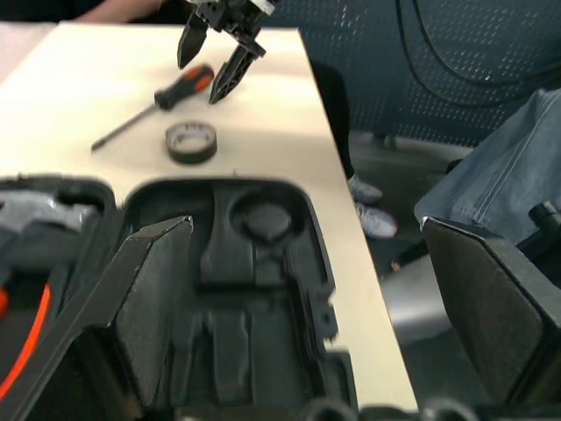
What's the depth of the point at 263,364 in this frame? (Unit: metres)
about 0.200 metres
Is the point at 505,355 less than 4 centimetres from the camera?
no
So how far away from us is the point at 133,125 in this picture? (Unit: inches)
about 14.0 inches
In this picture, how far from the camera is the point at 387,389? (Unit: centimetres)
about 19.3 centimetres
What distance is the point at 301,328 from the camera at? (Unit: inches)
about 8.1 inches
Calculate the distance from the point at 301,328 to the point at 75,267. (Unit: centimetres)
about 14.4 centimetres
